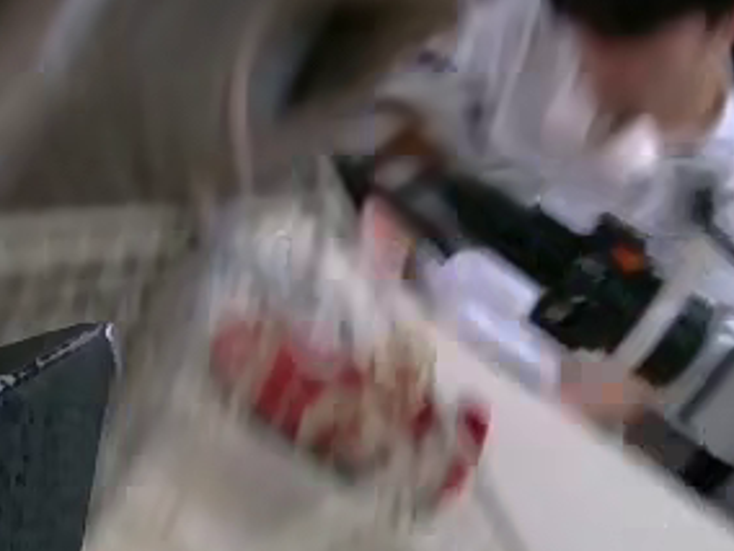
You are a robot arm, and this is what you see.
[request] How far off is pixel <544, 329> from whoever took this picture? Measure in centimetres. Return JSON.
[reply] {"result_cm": 40.9}
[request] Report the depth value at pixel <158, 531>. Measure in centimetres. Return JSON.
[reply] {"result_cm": 41.6}
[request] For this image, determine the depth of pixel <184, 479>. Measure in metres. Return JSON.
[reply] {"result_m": 0.445}
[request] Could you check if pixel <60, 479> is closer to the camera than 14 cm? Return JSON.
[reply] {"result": true}
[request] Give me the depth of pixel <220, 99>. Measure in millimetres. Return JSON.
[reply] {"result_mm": 209}
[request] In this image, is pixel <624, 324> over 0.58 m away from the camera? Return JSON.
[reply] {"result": false}
